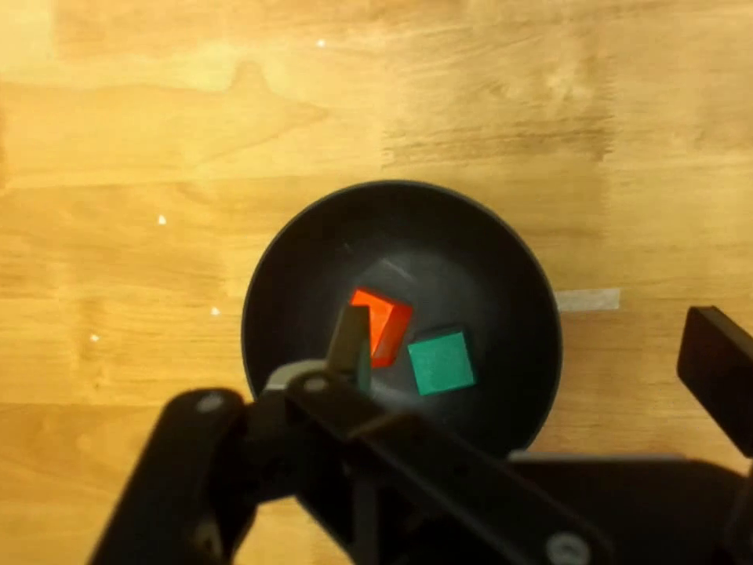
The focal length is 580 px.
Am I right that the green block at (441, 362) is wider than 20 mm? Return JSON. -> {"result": true}
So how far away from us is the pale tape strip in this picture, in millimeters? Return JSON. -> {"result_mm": 345}
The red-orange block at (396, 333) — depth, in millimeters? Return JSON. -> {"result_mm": 349}
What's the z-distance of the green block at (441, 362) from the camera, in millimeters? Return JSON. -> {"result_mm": 337}
